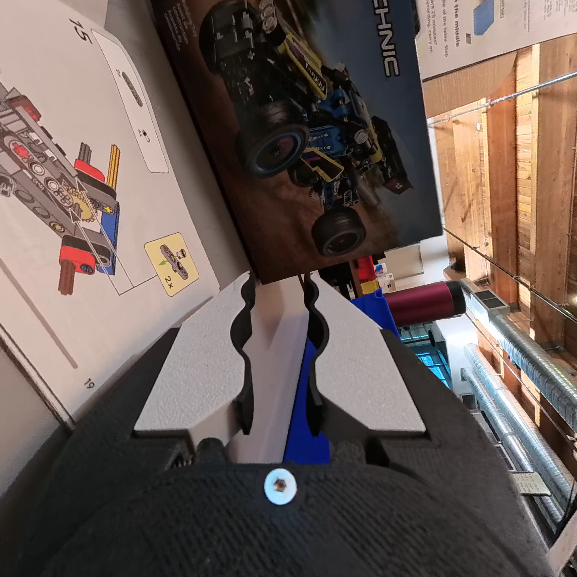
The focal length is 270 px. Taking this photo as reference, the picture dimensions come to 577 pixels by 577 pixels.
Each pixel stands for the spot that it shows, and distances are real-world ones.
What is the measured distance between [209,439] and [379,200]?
17.8 cm

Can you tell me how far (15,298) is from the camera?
67 mm

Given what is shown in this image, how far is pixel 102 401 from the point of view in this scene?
6.6 cm

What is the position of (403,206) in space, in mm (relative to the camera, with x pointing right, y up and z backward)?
(77, 55, -188)

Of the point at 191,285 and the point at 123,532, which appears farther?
the point at 191,285

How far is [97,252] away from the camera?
93 mm

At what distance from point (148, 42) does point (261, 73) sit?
0.068m

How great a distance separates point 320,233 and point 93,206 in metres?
0.142

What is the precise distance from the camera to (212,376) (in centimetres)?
7.4

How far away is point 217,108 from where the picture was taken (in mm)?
184

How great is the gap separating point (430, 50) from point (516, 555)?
0.372m

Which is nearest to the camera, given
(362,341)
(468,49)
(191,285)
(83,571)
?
(83,571)

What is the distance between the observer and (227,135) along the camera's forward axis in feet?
0.619

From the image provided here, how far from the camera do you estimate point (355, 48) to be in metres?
0.161

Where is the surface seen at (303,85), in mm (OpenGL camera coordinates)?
(9, 124, -171)

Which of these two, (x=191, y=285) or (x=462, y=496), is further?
(x=191, y=285)

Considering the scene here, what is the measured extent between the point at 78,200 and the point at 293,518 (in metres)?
0.110

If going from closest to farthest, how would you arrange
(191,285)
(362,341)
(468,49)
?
(362,341)
(191,285)
(468,49)

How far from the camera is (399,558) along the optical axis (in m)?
0.041

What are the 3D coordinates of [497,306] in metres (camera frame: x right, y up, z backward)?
(3.545, -0.313, -4.701)

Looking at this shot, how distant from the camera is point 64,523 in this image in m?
0.045

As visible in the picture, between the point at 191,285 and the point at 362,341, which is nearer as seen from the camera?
the point at 362,341

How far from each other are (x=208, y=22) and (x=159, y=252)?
0.151m
